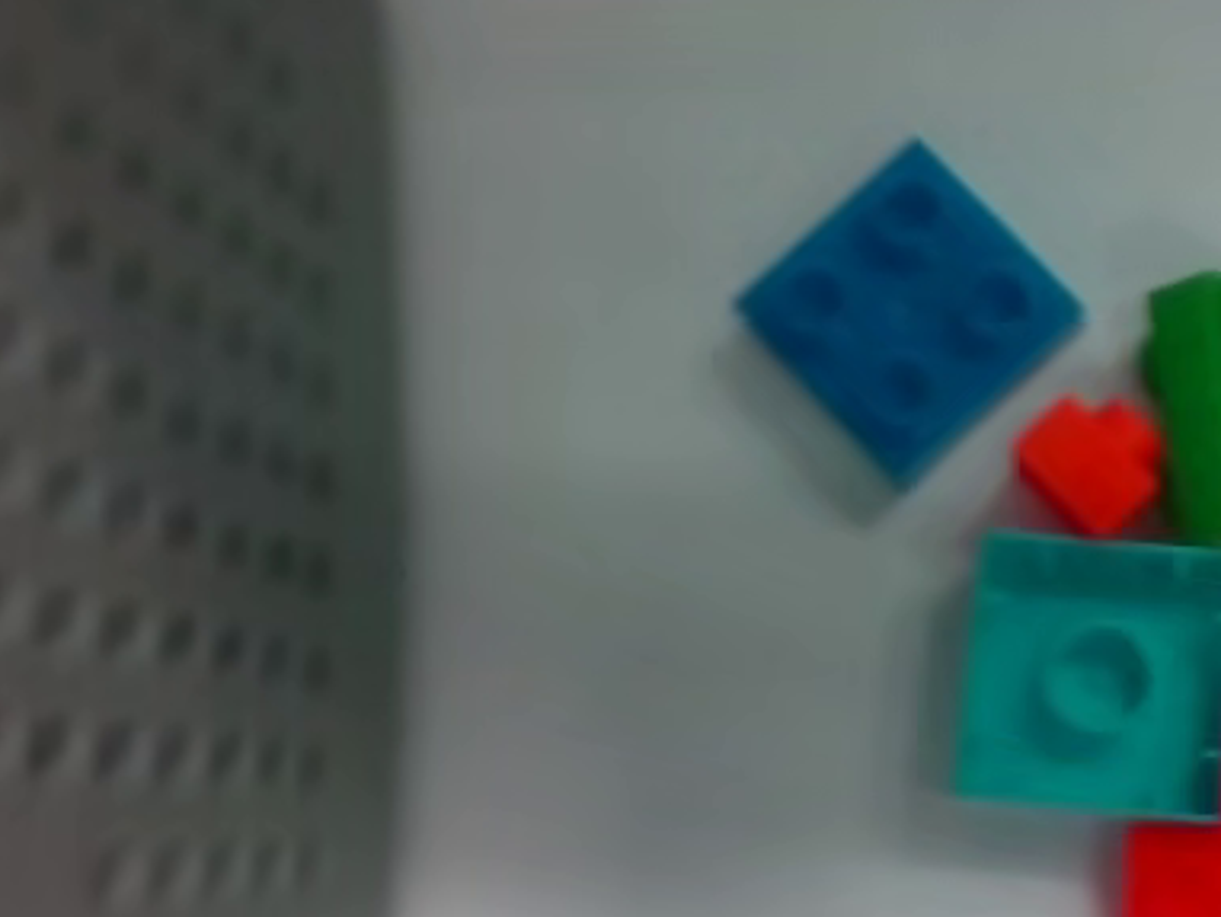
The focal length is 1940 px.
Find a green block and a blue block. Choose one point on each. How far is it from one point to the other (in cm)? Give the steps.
Green block: at (1219, 349), depth ≈ 22.3 cm
Blue block: at (912, 308), depth ≈ 23.3 cm
Gap in the image plane ≈ 3.6 cm
Depth gap = 23.3 − 22.3 = 1.0 cm
Distance = √(gap in the image plane² + depth gap²) = √(3.6² + 1.0²) = 3.7 cm
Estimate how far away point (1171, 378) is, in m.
0.226
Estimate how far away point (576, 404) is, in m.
0.244
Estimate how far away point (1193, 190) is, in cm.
24.2
